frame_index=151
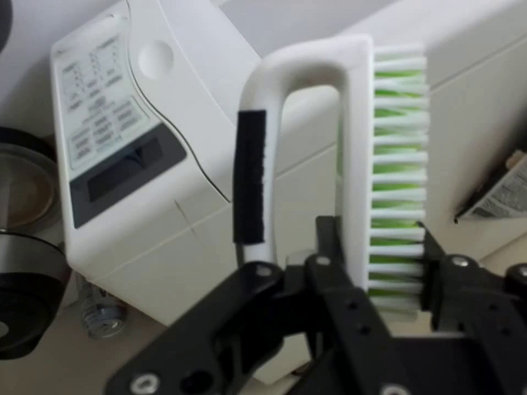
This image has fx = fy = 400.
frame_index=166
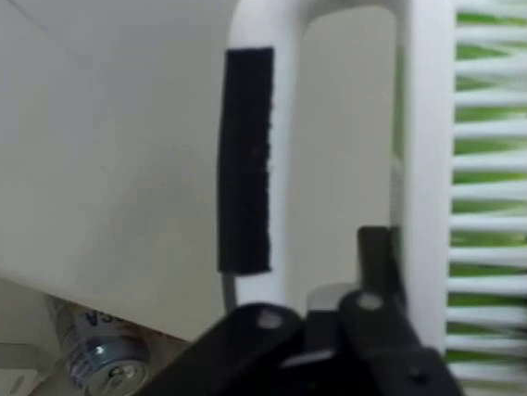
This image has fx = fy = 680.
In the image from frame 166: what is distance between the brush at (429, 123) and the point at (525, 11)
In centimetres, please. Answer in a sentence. The brush at (429, 123) and the point at (525, 11) sit about 2.9 cm from each other.
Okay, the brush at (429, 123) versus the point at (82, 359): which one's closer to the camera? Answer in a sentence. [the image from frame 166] Of the point at (82, 359) and the brush at (429, 123), the one nearer the lens is the brush at (429, 123).
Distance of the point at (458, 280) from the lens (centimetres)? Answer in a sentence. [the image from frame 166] The distance from the camera to the point at (458, 280) is 13.5 cm.
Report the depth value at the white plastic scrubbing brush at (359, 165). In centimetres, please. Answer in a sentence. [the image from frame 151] The depth at the white plastic scrubbing brush at (359, 165) is 13.4 cm.
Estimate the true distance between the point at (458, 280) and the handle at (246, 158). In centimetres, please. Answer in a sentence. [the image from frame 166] A straight line from the point at (458, 280) to the handle at (246, 158) would be 5.0 cm long.
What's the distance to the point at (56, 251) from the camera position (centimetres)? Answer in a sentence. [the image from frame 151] Relative to the camera, the point at (56, 251) sits at a depth of 43.6 cm.
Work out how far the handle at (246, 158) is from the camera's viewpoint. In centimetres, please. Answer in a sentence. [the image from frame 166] The range from the camera to the handle at (246, 158) is 13.9 cm.
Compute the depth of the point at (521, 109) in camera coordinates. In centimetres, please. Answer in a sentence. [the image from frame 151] Seen from the camera, the point at (521, 109) lies at a depth of 32.0 cm.
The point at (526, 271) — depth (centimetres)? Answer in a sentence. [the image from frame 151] The distance from the camera to the point at (526, 271) comes out to 11.4 cm.
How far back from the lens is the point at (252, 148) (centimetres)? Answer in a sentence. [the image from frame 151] The point at (252, 148) is at a depth of 14.0 cm.
